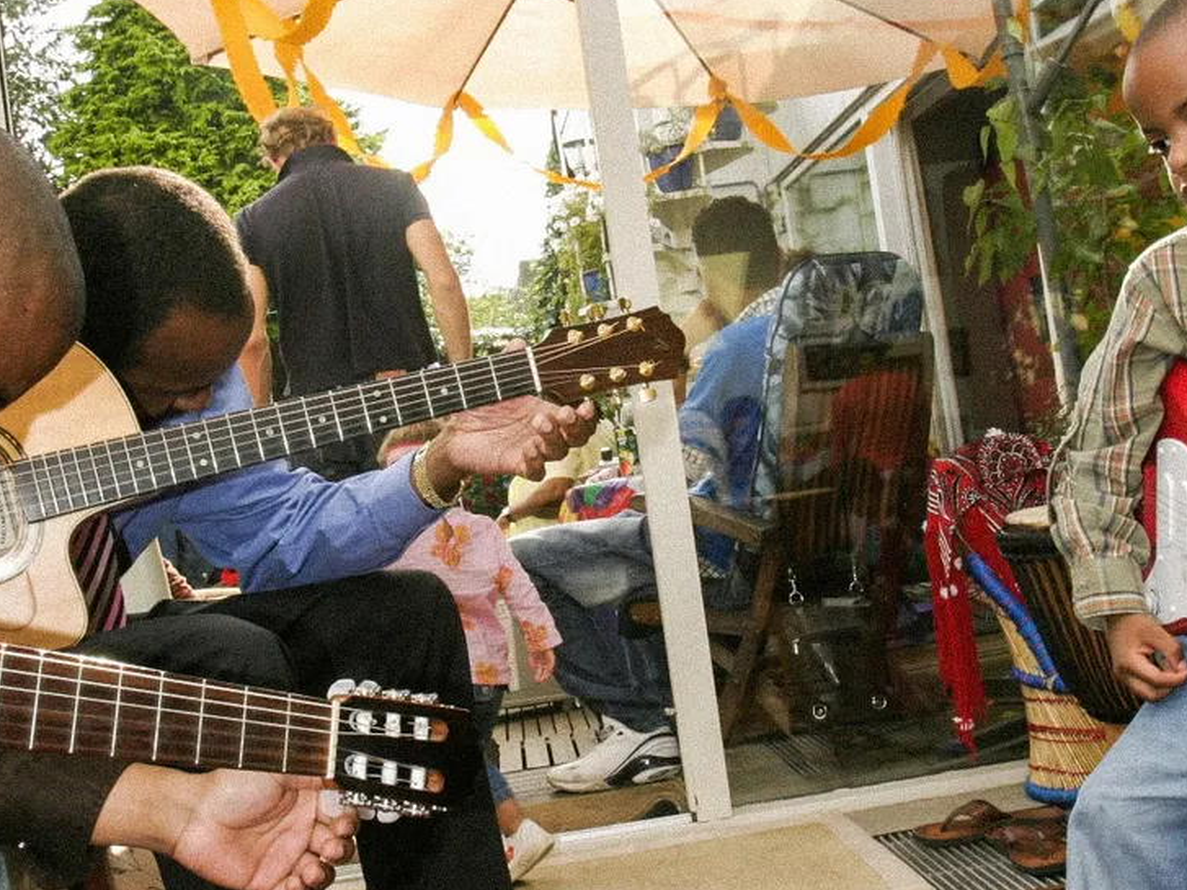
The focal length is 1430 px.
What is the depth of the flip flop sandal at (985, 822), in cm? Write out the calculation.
Edge pixels: (912, 830), (1066, 814)
Physical size ≈ 30.1 cm
Apparent size = sqrt((1066 - 912)^2 + (830 - 814)^2) = 155 px
Distance from the camera = focal length * physical size / apparent size = 1430 * 30.1 / 155 = 277.7 cm
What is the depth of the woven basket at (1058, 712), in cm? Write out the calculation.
Edge pixels: (1005, 614), (1034, 800)
Physical size ≈ 36.2 cm
Apparent size = sqrt((1034 - 1005)^2 + (800 - 614)^2) = 188 px
Distance from the camera = focal length * physical size / apparent size = 1430 * 36.2 / 188 = 275.4 cm
